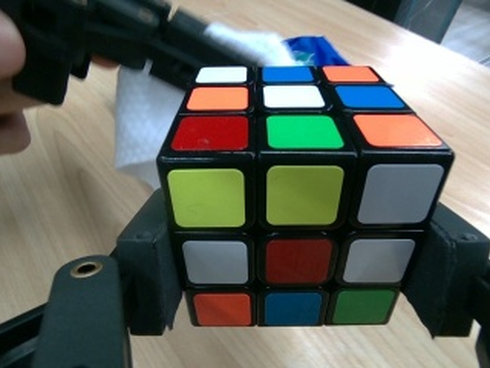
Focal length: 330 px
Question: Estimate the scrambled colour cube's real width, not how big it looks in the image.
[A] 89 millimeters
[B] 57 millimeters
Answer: B

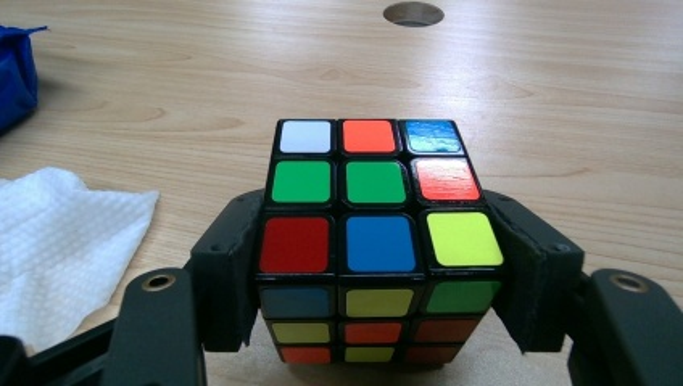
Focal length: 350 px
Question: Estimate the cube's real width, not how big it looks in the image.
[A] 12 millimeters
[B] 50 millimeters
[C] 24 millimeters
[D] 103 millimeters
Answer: B

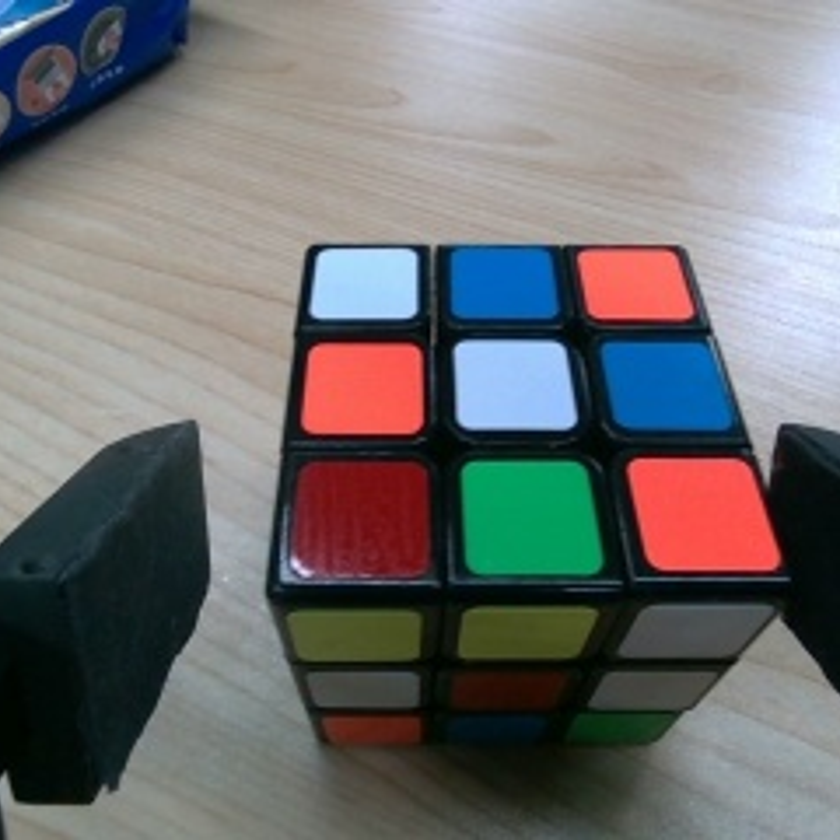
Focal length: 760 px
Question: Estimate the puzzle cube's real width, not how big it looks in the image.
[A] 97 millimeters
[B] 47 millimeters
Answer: B

